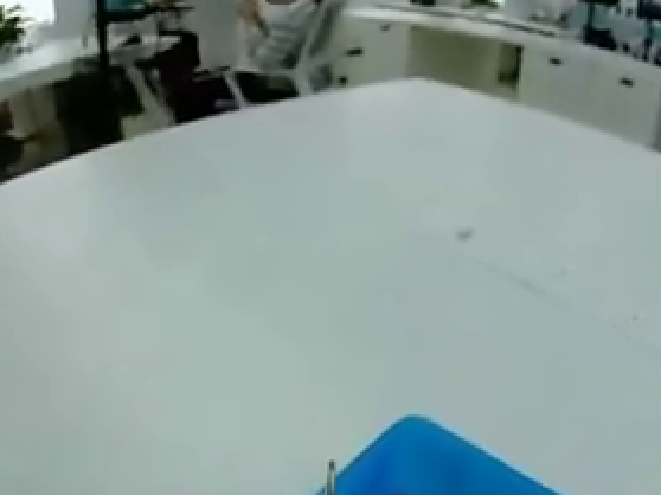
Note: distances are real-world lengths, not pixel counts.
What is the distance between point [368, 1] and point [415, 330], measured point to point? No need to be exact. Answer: 540cm
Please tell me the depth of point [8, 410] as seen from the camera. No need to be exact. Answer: 23cm
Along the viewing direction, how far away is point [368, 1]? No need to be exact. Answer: 496cm
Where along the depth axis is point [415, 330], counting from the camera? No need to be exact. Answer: 31cm
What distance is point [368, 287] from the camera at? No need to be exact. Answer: 35cm
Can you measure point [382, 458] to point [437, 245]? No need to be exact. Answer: 25cm
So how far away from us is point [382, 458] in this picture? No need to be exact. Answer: 17cm
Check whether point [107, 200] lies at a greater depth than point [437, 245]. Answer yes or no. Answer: yes
